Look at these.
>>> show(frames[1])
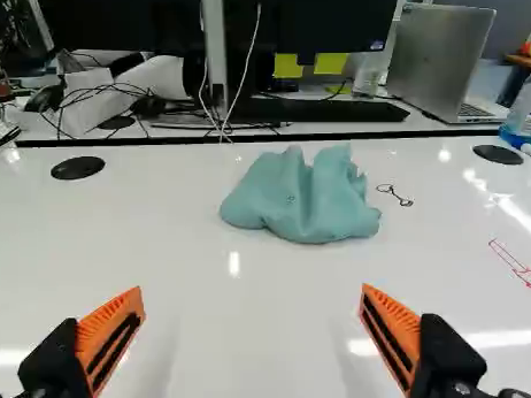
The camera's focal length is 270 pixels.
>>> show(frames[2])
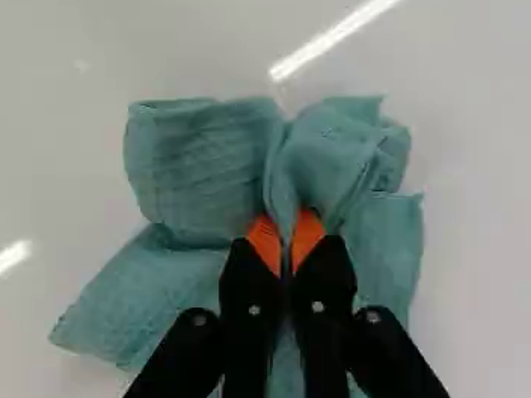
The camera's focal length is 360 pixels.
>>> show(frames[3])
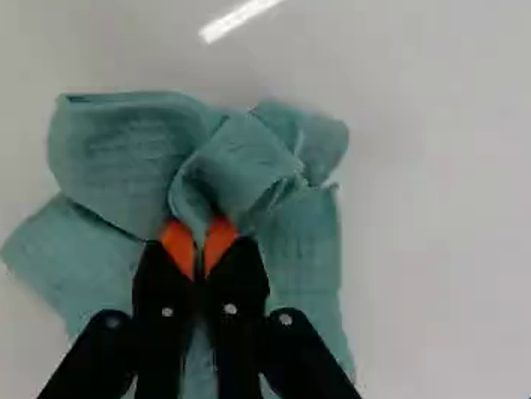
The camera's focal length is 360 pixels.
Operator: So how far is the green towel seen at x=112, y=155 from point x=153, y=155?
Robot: About 1.9 cm.
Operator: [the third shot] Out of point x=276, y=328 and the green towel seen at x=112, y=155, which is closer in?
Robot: Point x=276, y=328.
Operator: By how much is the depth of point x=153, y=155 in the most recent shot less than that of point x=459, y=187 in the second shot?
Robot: 6.5 cm.
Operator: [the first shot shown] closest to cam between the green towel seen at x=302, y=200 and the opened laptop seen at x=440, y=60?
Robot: The green towel.
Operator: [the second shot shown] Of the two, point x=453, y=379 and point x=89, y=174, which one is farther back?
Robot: Point x=89, y=174.
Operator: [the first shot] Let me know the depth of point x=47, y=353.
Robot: About 10.0 cm.
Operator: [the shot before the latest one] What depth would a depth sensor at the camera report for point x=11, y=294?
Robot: About 23.0 cm.
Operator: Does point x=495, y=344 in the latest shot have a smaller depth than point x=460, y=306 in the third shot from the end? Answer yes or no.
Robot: Yes.
